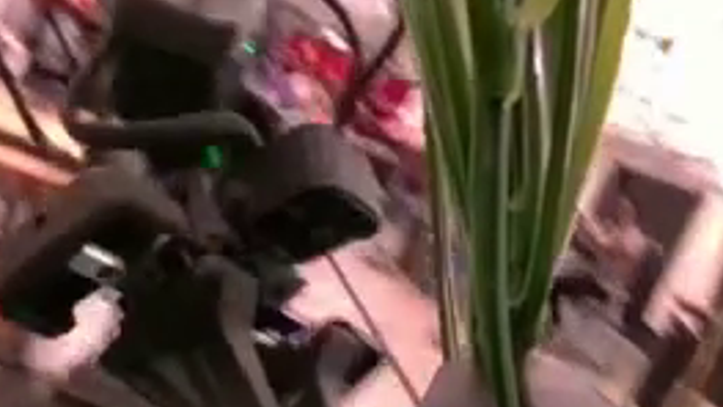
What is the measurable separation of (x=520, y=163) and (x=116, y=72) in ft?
1.007

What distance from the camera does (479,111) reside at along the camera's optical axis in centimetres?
9.3

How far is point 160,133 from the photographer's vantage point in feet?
1.241

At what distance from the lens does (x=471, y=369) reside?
0.101 meters

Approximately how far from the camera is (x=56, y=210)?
11.96 inches

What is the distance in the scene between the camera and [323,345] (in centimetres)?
37.2

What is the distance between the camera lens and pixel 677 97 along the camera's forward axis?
5.213 meters

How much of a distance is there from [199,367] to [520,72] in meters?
0.246

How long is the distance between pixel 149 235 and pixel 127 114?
9.0 cm

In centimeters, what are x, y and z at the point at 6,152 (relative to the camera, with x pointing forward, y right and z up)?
(199.8, -78.1, 11.0)

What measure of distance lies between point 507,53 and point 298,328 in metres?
0.298

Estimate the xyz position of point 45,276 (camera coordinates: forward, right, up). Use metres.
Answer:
(0.294, -0.104, -0.024)

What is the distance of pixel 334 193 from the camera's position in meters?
0.357

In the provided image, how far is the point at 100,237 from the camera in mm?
301

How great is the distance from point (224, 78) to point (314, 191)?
0.063 metres

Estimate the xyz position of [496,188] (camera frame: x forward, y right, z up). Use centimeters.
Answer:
(9.5, 1.4, 0.2)

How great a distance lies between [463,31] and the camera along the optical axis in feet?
0.303
